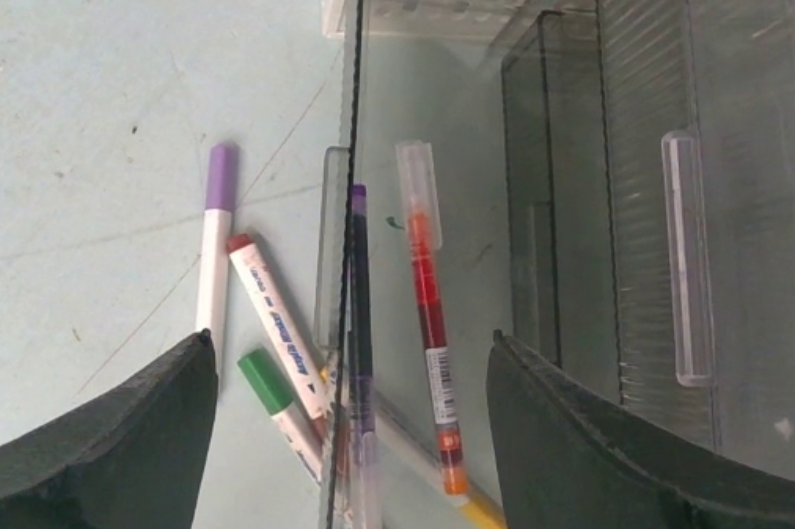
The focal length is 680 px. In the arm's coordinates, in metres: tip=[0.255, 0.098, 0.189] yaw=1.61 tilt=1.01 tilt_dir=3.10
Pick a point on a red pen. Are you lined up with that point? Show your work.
Red pen: pixel (413, 151)
Where the gripper would land if lowered vertically: (308, 346)
Error right in the picture ≈ 0.039 m
Error up in the picture ≈ 0.079 m
Picture right, in the arm's axes = (cos(yaw), sin(yaw)) = (cos(1.61), sin(1.61)) = (-0.039, 0.999)
Picture up, in the arm's axes = (-sin(yaw), cos(yaw)) = (-0.999, -0.039)
Move = error right · picture right + error up · picture up = 0.039 · (-0.039, 0.999) + 0.079 · (-0.999, -0.039) = (-0.080, 0.036) m
Target = tip + move = (0.255, 0.098) + (-0.080, 0.036) = (0.175, 0.134) m
Length of the move = √((-0.080)² + 0.036²) = 0.088 m
Lined up (within 0.02 m)? 0.088 ≥ 0.02, so no
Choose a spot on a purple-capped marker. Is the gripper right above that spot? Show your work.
Purple-capped marker: pixel (220, 198)
Where the gripper would land if lowered vertically: (308, 346)
Error right in the picture ≈ -0.042 m
Error up in the picture ≈ 0.070 m
Picture right, in the arm's axes = (cos(yaw), sin(yaw)) = (cos(1.61), sin(1.61)) = (-0.039, 0.999)
Picture up, in the arm's axes = (-sin(yaw), cos(yaw)) = (-0.999, -0.039)
Move = error right · picture right + error up · picture up = -0.042 · (-0.039, 0.999) + 0.070 · (-0.999, -0.039) = (-0.068, -0.045) m
Target = tip + move = (0.255, 0.098) + (-0.068, -0.045) = (0.187, 0.053) m
Length of the move = √((-0.068)² + (-0.045)²) = 0.082 m
Lined up (within 0.02 m)? 0.082 ≥ 0.02, so no
